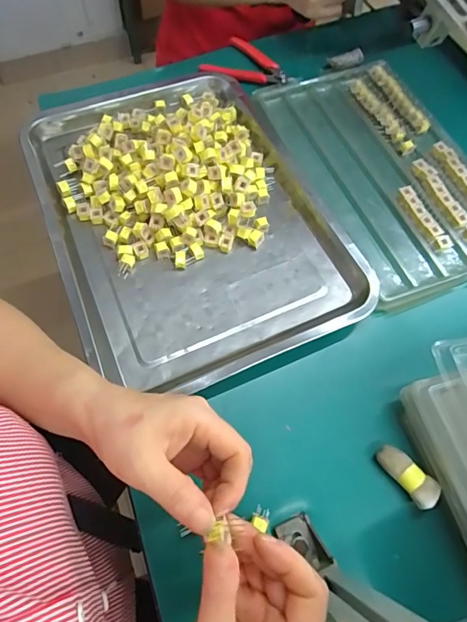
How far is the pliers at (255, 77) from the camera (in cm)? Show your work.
Opposite edges: (203, 63), (279, 83)
Physical size across the view ≈ 11.1 cm
Apparent size = √((279 - 203)² + (83 - 63)²) = 79 px
Focal length ≈ 410 px
Distance = focal length × physical size / apparent size = 410 × 11.1 / 79 = 57.6 cm
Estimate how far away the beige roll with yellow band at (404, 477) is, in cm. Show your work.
Opposite edges: (382, 445), (436, 504)
Physical size across the view ≈ 6.6 cm
Apparent size = √((436 - 382)² + (504 - 445)²) = 80 px
Distance = focal length × physical size / apparent size = 410 × 6.6 / 80 = 33.8 cm
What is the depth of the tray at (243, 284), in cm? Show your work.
Opposite edges: (137, 88), (226, 380)
Physical size across the view ≈ 33.4 cm
Apparent size = √((226 - 137)² + (380 - 88)²) = 305 px
Distance = focal length × physical size / apparent size = 410 × 33.4 / 305 = 44.9 cm
